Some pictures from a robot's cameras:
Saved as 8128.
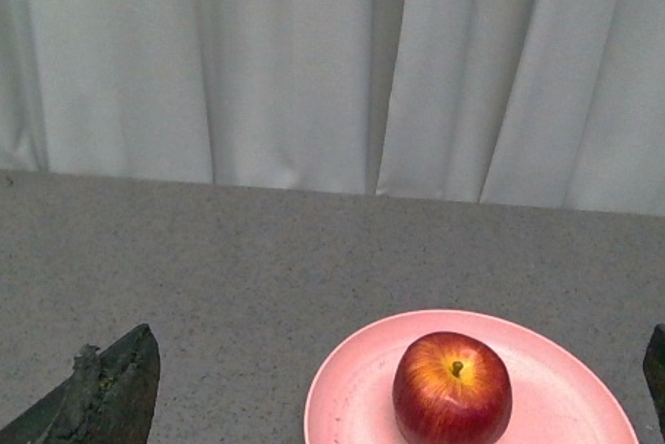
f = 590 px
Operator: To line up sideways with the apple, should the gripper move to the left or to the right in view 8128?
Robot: right
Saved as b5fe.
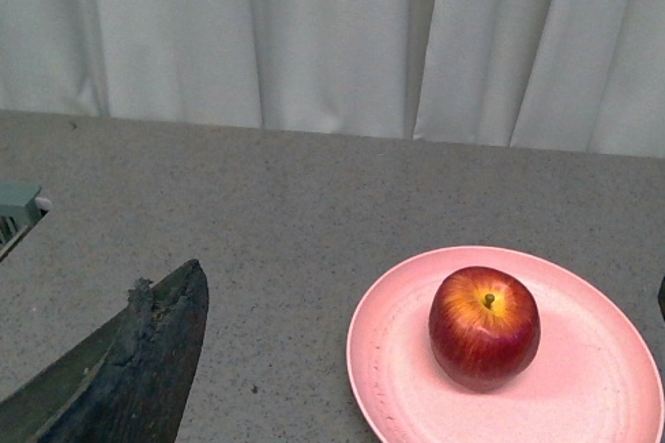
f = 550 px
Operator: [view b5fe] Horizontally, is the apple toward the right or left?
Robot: right
